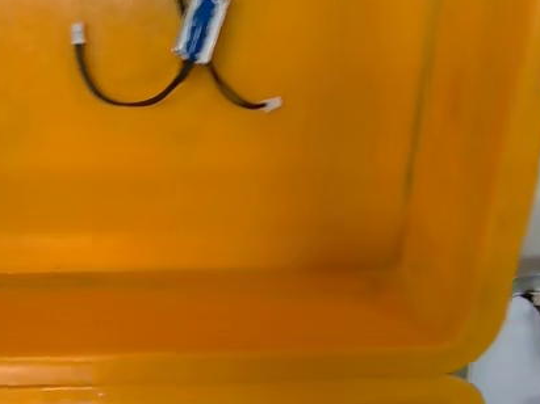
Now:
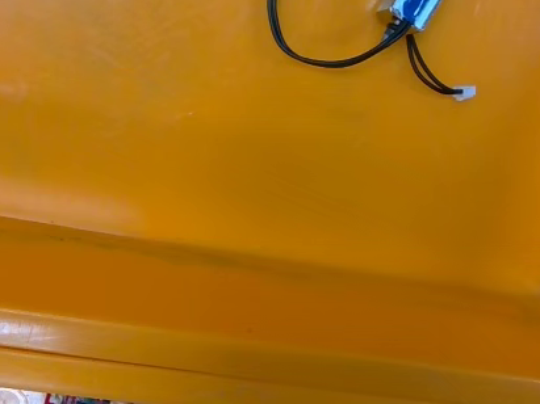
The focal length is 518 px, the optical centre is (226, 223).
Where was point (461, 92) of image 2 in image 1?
[266, 105]
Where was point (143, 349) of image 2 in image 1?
[8, 375]
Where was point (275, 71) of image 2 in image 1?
[100, 115]
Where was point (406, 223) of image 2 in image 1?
[252, 223]
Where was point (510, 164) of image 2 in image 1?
[332, 157]
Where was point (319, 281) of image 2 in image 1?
[180, 286]
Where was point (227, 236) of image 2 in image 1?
[97, 260]
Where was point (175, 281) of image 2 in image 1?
[44, 309]
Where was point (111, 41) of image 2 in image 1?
out of view
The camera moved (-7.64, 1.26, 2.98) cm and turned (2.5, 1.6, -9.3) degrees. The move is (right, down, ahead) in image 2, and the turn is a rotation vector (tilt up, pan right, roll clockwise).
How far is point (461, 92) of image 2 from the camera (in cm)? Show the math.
Match in image 1: (266, 105)
Lens distortion: small
Corrected for the turn = (266, 105) rotated by (-2.5, -1.6, 9.3) degrees = (268, 135)
Shift in x = 268 - 461 = -193 px
Pixels from centre = 268 - 226 = 42 px
Depth = (focal length * move right - pixels from centre * move ahead) / shift = (518 * (-7.64) - 42 * 2.98) / (-193) = (-3957.52 - 125.16) / (-193) = -4082.68 / (-193) = 21.2 cm
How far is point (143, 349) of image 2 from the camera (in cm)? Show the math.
Match in image 1: (8, 375)
Lens distortion: small
Corrected for the turn = (8, 375) rotated by (-2.5, -1.6, 9.3) degrees = (-36, 362)
Shift in x = -36 - 143 = -179 px
Pixels from centre = -36 - 226 = -262 px
Depth = (focal length * move right - pixels from centre * move ahead) / shift = (518 * (-7.64) - (-262) * 2.98) / (-179) = (-3957.52 - (-780.76)) / (-179) = -3176.76 / (-179) = 17.7 cm
